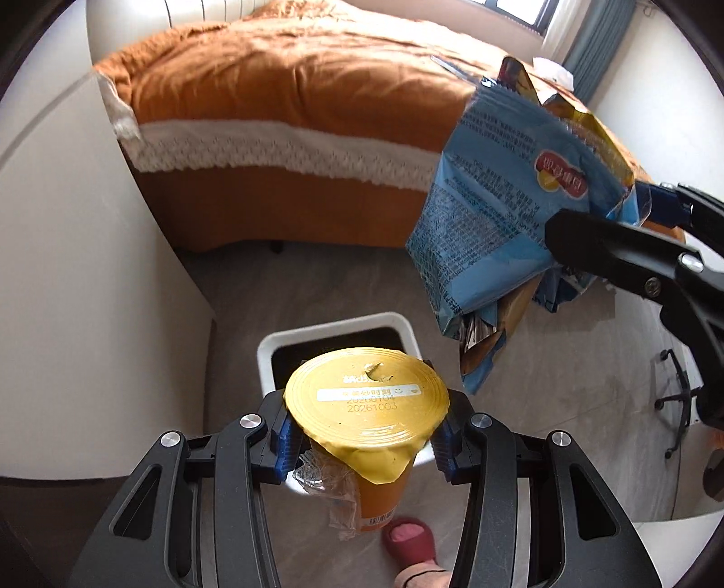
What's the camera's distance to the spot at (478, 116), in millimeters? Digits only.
81

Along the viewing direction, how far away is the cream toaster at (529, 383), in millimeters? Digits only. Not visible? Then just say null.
null

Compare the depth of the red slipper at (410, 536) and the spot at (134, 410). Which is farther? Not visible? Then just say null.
red slipper at (410, 536)

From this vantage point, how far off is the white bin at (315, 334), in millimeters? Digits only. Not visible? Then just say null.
360

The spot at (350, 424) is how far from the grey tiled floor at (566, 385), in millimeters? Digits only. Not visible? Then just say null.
961

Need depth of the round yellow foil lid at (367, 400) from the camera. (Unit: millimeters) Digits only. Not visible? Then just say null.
87

